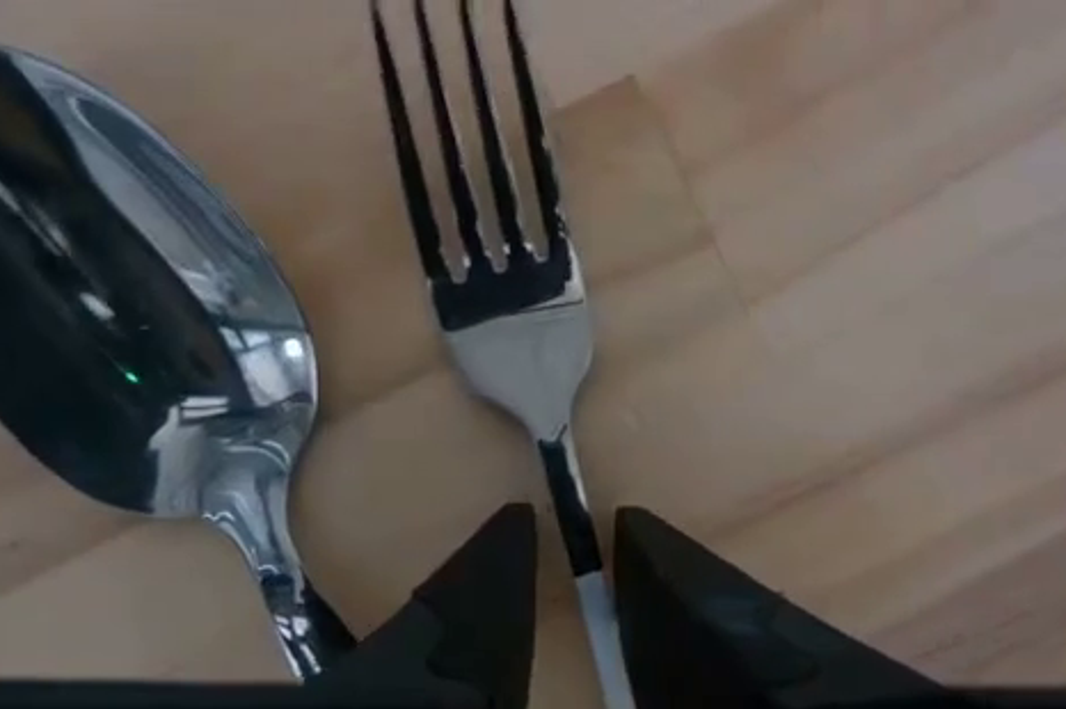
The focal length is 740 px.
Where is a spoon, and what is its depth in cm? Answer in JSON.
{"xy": [101, 284], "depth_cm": 8.5}
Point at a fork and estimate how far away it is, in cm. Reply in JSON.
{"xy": [513, 312], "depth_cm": 9.8}
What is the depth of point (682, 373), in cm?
10.4
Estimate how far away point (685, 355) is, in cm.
10.4
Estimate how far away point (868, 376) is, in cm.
10.6
